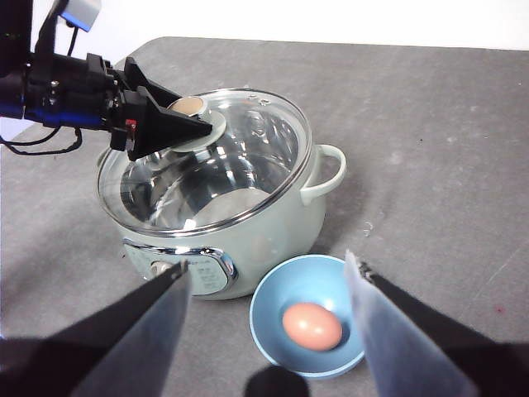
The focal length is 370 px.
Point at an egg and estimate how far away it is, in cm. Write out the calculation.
Position in the image: (311, 326)
Edges: (284, 312), (339, 340)
Size in pixels = sqrt((339 - 284)^2 + (340 - 312)^2) = 62 px
Real size ≈ 5.8 cm
Depth = focal length * real size / size in pixels = 370 * 5.8 / 62 = 34.6 cm
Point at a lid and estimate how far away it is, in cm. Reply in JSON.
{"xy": [188, 189], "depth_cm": 51.2}
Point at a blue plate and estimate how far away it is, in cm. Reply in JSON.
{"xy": [311, 279], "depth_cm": 39.7}
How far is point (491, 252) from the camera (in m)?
0.413
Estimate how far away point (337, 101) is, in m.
0.677
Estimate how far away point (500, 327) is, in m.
0.358
